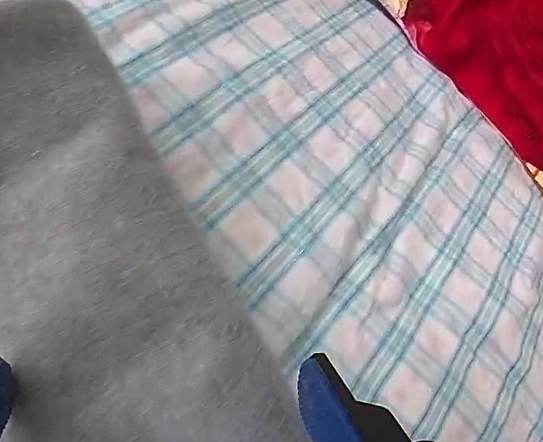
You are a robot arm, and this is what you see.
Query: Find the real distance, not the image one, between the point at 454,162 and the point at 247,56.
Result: 13.6 centimetres
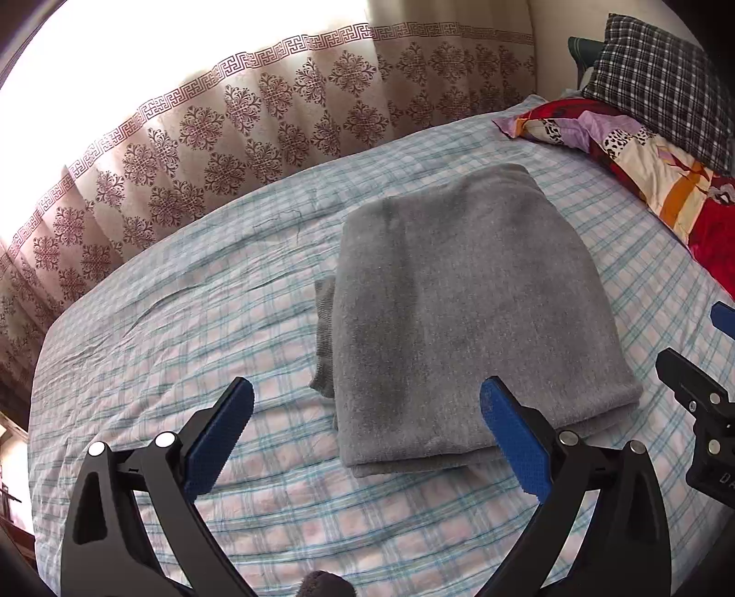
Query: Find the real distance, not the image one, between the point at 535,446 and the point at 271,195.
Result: 52.8 centimetres
